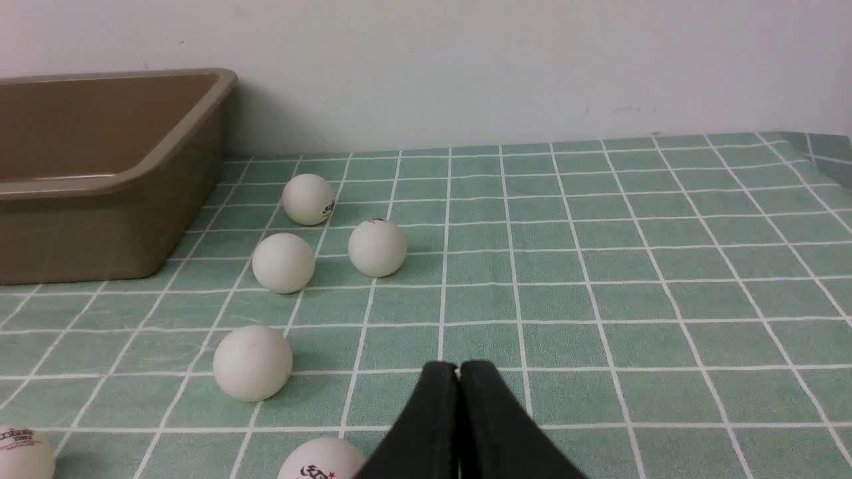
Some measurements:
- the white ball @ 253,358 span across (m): 0.04
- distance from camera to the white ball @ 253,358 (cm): 32
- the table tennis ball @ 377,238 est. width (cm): 4
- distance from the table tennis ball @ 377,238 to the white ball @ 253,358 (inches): 5
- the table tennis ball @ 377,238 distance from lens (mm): 404
